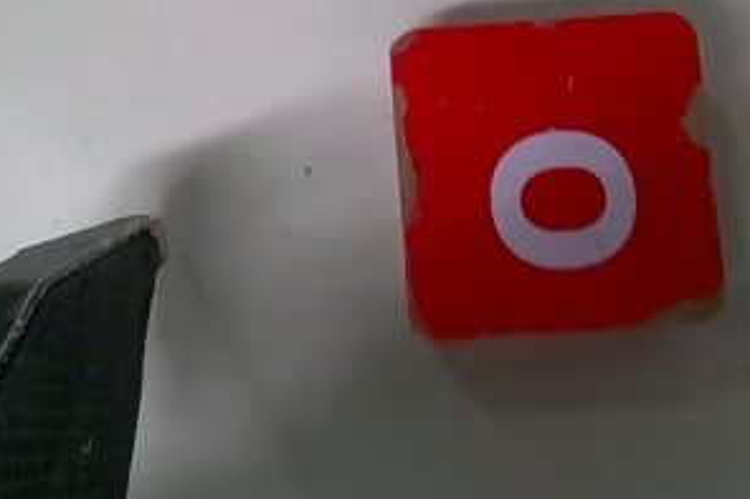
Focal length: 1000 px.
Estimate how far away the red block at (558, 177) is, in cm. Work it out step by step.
True size ≈ 3.2 cm
Edges: (547, 23), (570, 329)
Size in pixels = sqrt((570 - 547)^2 + (329 - 23)^2) = 307 px
Depth = focal length * true size / size in pixels = 1000 * 3.2 / 307 = 10.4 cm
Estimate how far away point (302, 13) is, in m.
0.117
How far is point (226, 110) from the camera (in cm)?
11.6
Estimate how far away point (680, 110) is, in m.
0.103
